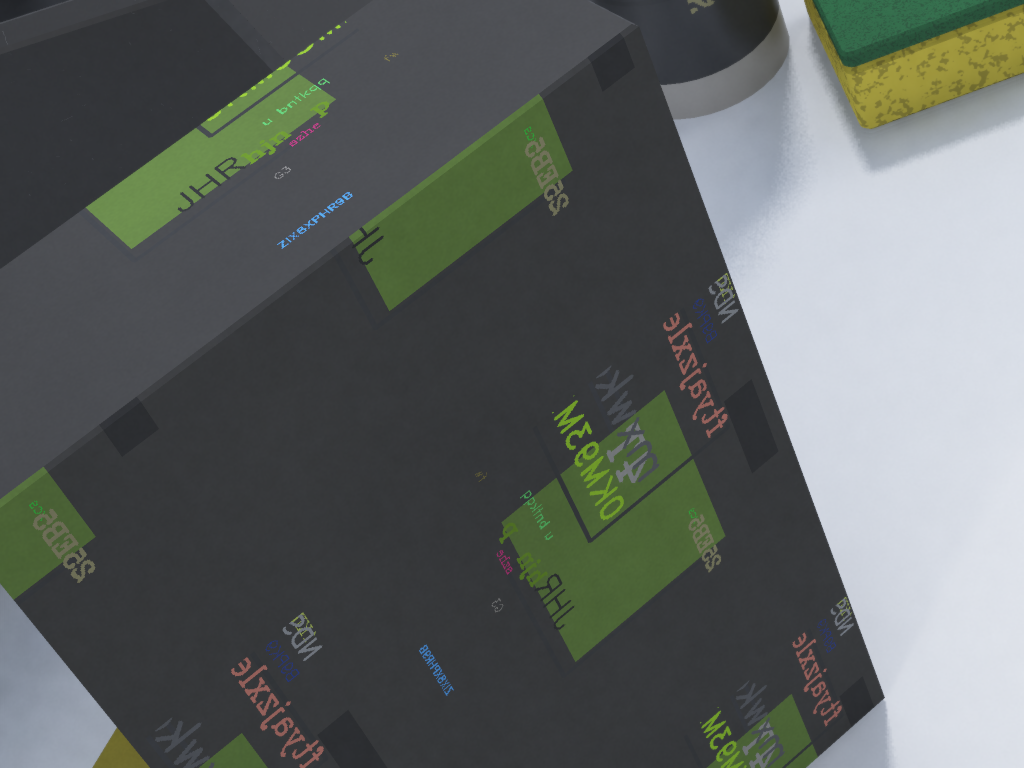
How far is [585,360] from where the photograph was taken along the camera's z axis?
1.293 ft

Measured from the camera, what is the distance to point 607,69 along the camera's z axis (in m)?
0.36

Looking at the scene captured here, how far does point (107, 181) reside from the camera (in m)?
0.55

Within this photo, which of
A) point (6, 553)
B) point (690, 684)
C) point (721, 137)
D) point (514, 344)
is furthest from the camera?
point (721, 137)

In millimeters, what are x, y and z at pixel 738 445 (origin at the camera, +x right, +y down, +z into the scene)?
(47, 13, 431)

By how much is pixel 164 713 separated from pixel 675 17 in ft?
1.15

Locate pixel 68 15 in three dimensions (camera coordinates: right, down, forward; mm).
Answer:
(-101, -84, 475)

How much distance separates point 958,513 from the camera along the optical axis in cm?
53.5

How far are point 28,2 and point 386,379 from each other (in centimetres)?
55.5

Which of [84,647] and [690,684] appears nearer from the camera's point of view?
[84,647]

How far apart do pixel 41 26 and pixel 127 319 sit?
14.7 cm

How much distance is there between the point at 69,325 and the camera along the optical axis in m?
0.36

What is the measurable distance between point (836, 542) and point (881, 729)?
0.06 metres

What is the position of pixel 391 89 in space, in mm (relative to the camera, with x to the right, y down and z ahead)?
(-22, -53, 376)

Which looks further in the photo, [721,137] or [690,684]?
[721,137]

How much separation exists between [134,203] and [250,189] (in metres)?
0.02

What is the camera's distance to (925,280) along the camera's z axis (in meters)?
0.60

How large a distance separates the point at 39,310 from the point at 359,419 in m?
0.06

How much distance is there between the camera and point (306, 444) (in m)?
0.36

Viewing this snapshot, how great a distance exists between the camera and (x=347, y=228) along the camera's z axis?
1.154 ft

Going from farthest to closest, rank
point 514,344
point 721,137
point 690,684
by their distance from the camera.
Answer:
point 721,137 > point 690,684 > point 514,344

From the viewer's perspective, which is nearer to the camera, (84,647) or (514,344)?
(84,647)

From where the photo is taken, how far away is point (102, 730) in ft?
1.92
